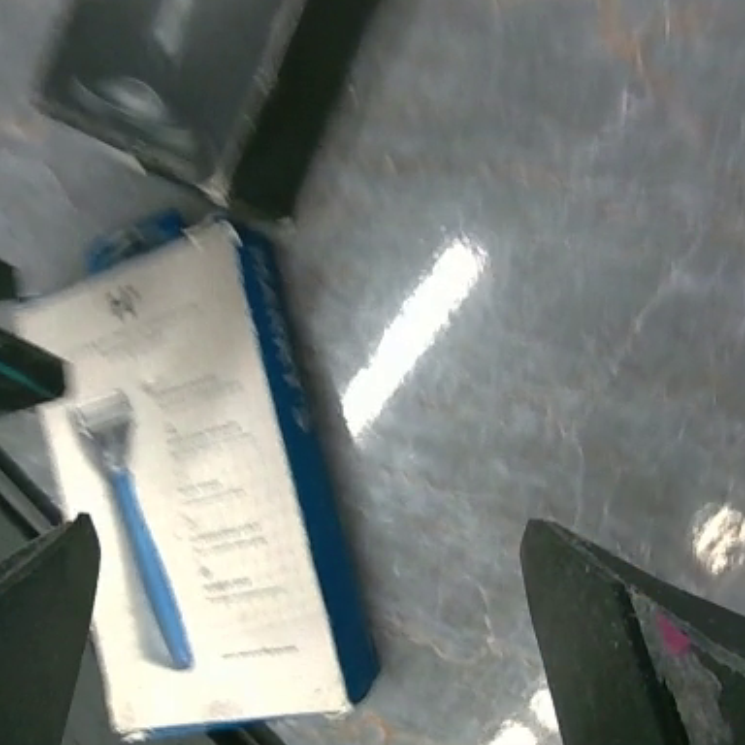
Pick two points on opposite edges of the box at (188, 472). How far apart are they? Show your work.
Physical size ≈ 18.8 cm
Opposite edges: (135, 258), (250, 717)
Apparent size = √((250 - 135)² + (717 - 258)²) = 473 px
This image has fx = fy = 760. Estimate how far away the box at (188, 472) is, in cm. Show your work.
Depth = focal length × physical size / apparent size = 760 × 18.8 / 473 = 30.2 cm
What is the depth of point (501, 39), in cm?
27.2
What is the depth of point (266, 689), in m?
0.29
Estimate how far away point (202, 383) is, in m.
0.30
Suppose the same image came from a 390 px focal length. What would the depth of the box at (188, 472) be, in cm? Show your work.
Depth = focal length × physical size / apparent size = 390 × 18.8 / 473 = 15.5 cm
